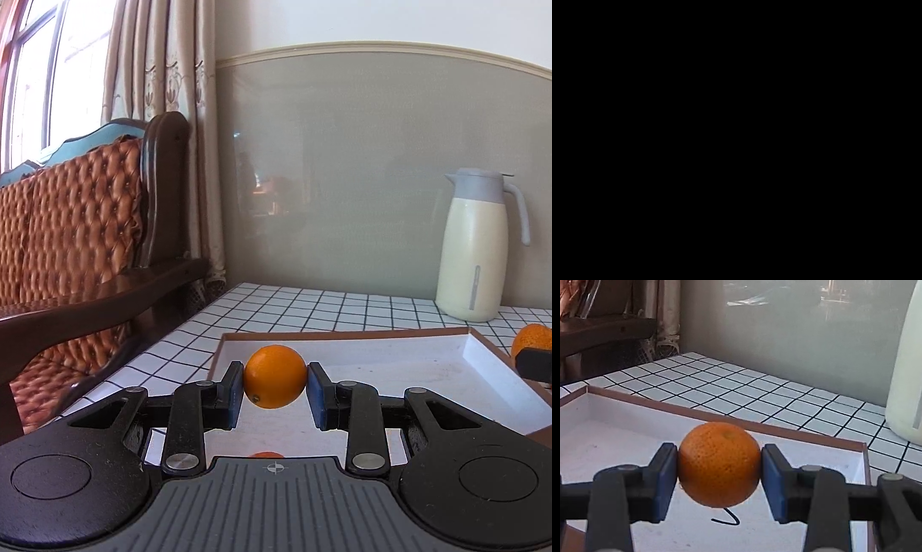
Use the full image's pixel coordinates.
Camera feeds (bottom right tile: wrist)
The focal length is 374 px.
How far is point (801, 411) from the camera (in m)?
0.530
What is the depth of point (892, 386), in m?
0.475
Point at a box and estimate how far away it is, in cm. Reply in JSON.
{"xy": [865, 464], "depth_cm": 31.0}
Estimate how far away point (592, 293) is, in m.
0.700
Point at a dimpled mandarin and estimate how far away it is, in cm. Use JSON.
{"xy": [720, 463], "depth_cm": 12.8}
